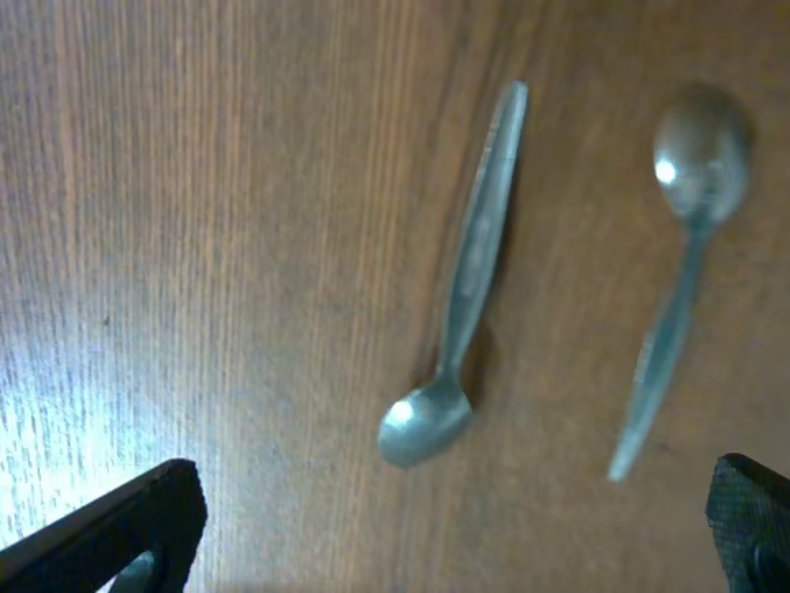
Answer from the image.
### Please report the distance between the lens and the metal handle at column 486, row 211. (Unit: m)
0.162 m

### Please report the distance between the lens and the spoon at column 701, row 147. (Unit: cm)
16.6 cm

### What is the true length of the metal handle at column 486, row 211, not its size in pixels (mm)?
89 mm

